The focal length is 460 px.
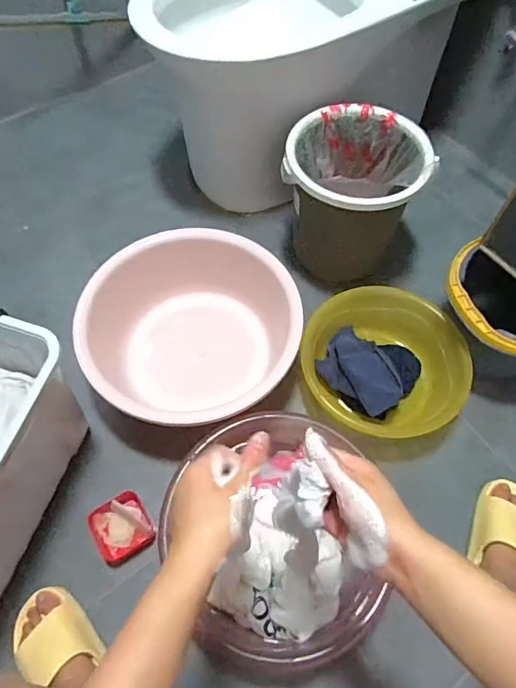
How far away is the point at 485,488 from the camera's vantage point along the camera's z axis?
79.7 cm

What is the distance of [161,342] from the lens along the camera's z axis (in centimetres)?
97.0

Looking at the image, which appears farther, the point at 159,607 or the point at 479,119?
the point at 479,119

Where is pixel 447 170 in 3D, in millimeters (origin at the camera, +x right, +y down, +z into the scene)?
(478, -438, 1172)

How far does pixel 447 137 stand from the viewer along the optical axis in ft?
3.808

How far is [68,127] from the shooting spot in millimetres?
1249

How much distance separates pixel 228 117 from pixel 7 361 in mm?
604

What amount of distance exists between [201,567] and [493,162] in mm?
1167

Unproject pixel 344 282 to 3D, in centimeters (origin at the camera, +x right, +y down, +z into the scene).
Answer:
(18.1, -12.7, 96.5)

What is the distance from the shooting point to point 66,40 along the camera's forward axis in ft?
4.074

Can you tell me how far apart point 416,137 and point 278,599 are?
0.811m

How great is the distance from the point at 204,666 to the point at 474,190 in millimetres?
1155

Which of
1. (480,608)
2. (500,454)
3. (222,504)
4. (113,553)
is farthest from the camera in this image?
(500,454)

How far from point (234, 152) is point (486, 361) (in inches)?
25.71

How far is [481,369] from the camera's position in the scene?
2.942ft

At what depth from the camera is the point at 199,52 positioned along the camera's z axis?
2.652 feet

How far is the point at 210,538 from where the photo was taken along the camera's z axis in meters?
0.362

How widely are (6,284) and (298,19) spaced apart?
789mm

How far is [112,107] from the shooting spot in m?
1.275

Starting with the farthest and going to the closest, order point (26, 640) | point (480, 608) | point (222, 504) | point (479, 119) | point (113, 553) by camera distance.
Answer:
point (479, 119) > point (113, 553) > point (26, 640) > point (222, 504) > point (480, 608)

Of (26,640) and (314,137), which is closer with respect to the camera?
(26,640)

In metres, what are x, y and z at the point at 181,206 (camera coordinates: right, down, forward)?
(-0.183, -0.325, 1.104)

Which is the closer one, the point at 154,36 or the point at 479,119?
the point at 154,36
